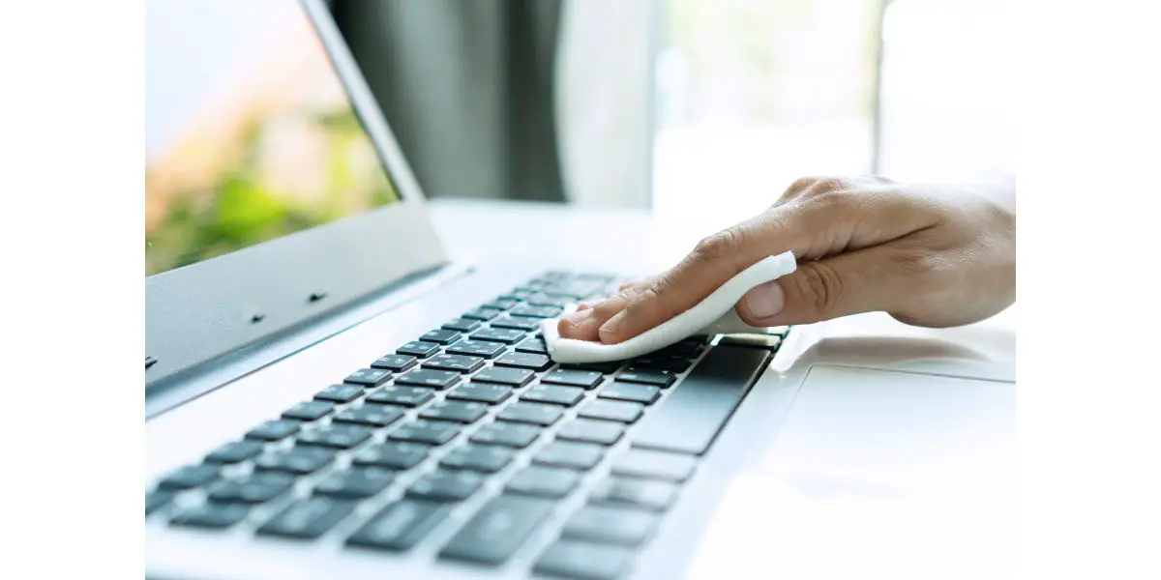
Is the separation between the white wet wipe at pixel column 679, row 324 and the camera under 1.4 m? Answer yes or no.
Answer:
Yes
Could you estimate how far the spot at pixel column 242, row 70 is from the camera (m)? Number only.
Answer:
0.667
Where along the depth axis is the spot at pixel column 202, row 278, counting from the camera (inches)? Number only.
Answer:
23.7
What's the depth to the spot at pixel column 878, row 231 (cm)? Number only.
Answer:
63.5
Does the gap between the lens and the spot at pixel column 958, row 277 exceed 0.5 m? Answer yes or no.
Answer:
Yes
